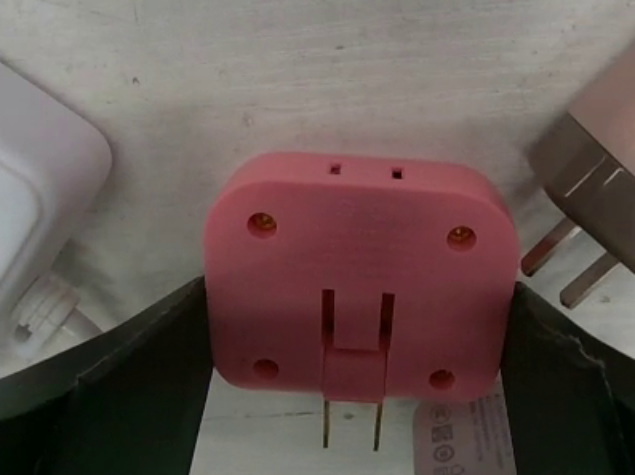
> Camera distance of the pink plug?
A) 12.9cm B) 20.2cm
A) 12.9cm
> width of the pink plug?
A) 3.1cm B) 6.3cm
B) 6.3cm
